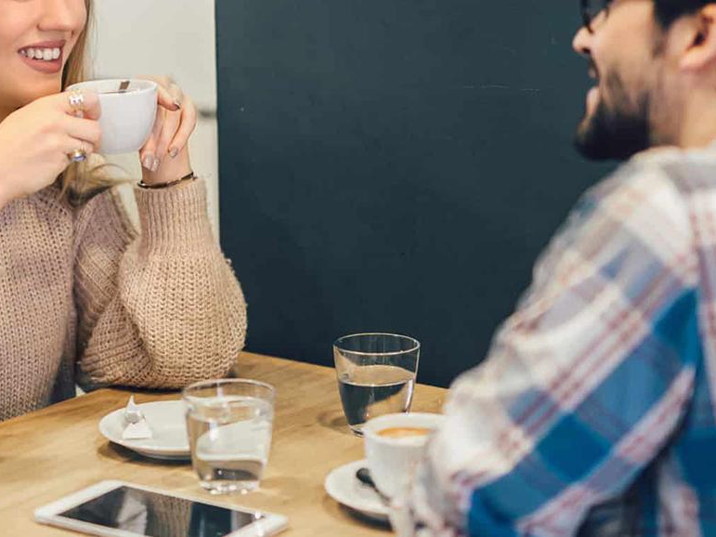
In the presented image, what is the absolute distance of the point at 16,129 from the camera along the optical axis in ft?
4.85

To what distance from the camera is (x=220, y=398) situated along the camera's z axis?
1.30 metres

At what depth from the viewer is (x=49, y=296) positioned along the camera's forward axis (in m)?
1.70

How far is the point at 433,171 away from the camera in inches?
72.4

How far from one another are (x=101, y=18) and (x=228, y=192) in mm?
374

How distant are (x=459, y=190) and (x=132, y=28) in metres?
0.66

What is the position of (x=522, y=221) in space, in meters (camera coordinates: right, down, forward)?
(0.21, -0.06, 1.77)

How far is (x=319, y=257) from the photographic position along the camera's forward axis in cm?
199

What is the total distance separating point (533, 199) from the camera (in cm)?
176

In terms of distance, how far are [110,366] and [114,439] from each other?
1.01 ft

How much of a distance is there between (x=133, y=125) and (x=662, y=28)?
30.2 inches

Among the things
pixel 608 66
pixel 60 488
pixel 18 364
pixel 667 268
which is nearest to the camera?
pixel 667 268

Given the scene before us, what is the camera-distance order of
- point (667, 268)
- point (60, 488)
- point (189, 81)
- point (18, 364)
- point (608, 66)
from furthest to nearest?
1. point (189, 81)
2. point (18, 364)
3. point (60, 488)
4. point (608, 66)
5. point (667, 268)

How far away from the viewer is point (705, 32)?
94 centimetres

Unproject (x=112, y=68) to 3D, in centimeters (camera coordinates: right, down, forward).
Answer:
(-40, -33, 220)

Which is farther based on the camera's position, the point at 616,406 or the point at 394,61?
the point at 394,61

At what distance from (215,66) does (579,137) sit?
3.52 feet

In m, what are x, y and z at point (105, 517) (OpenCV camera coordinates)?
(-0.23, 0.22, 1.21)

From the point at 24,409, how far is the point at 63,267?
186mm

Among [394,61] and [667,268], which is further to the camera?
[394,61]

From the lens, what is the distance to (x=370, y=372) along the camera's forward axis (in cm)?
149

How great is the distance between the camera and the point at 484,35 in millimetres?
1748

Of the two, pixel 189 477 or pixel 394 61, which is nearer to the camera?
pixel 189 477
